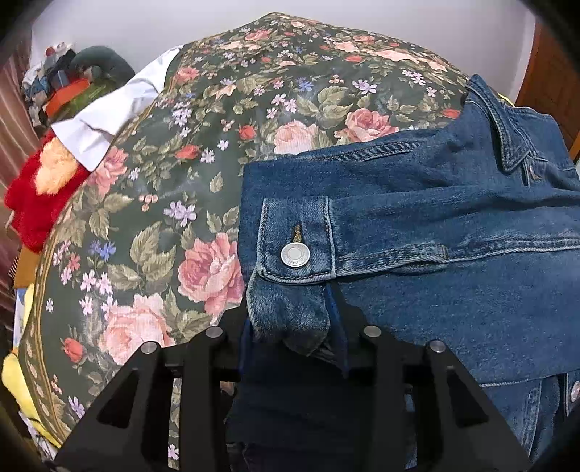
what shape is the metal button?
The metal button is round.
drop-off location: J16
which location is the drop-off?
The drop-off location is J16.
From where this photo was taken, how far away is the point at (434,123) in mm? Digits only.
153
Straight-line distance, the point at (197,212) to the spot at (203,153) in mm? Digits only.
61
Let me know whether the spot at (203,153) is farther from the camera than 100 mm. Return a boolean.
true
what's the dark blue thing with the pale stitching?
a denim garment
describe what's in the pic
A black gripper is holding a dark blue denim garment on a dark floral fabric surface, with a red fuzzy item and other colorful things off to the left.
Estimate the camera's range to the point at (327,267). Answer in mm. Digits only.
115
